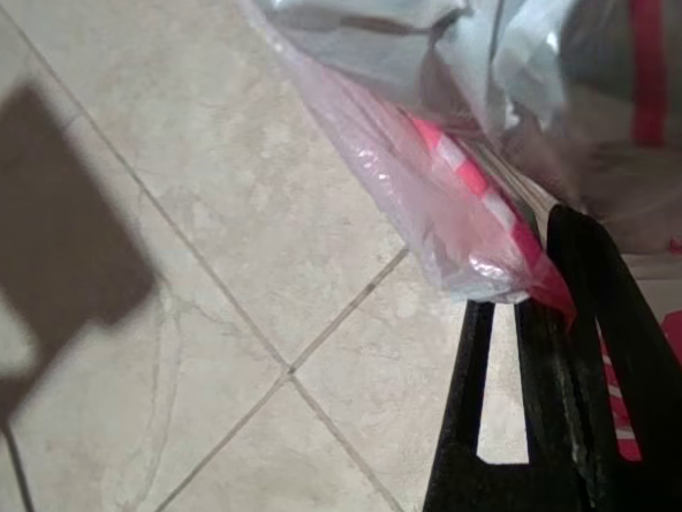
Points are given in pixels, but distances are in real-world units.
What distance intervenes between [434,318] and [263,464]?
0.372 ft

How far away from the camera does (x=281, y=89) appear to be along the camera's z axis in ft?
1.23

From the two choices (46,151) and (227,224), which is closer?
(227,224)

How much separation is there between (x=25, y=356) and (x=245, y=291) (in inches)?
5.72

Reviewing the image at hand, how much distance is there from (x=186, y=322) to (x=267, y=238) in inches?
2.48

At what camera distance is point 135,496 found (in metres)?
0.41

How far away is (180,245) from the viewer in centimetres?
40.0

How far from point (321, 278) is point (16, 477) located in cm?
21.7

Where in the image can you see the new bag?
(489, 200)

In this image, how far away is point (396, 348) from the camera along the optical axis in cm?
34.1

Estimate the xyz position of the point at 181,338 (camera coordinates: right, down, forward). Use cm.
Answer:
(-7.8, 4.2, 39.8)

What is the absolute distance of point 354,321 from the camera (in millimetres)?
352

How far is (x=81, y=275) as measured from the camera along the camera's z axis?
43.0 centimetres

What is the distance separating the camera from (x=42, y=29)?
1.477ft

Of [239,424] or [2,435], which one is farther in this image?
[2,435]

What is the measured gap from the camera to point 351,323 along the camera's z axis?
352 mm

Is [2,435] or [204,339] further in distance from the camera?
[2,435]

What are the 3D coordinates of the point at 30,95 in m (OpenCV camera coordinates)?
(-0.168, -0.089, 0.452)
